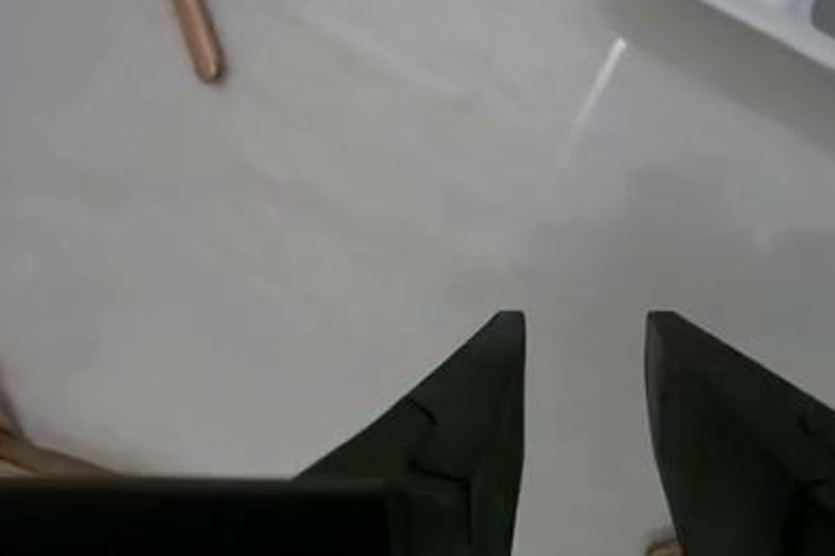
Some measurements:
For the copper utensil at (192, 13) to stay on its side of the gripper but get farther away, must it move left or right in the camera's view?
left
Cropping away the half of the image without the copper utensil at (192, 13), which half would be kept, left or right?
left
